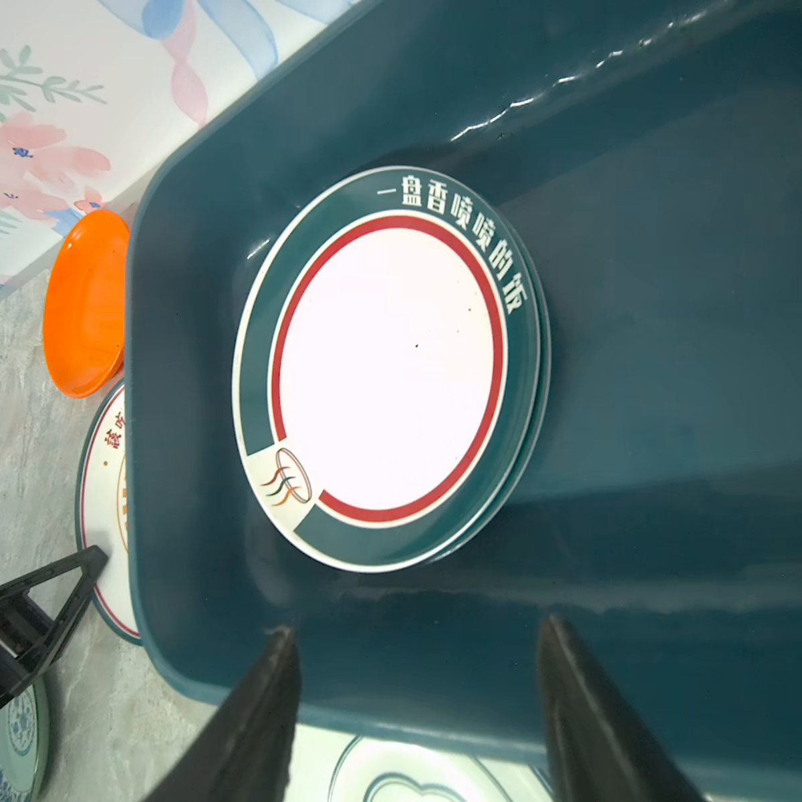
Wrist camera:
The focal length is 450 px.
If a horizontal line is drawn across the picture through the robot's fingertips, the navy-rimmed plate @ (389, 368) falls above it.
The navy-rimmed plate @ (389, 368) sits 142 millimetres from the gripper's fingertips.
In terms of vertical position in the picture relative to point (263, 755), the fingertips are further up.
